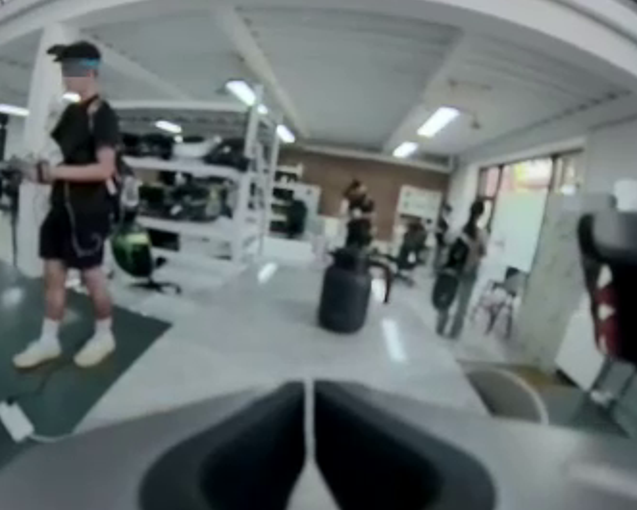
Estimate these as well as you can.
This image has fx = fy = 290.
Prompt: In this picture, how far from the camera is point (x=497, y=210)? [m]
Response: roughly 5.07 metres

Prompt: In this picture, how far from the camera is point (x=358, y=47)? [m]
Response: roughly 2.45 metres

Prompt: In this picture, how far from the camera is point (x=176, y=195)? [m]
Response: roughly 1.91 metres

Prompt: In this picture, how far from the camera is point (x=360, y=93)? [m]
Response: roughly 3.64 metres

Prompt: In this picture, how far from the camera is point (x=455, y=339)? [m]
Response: roughly 3.10 metres

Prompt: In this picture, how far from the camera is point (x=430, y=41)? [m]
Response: roughly 2.12 metres

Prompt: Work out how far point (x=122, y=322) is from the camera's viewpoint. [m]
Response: roughly 1.85 metres

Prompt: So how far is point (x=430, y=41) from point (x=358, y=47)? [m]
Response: roughly 0.70 metres

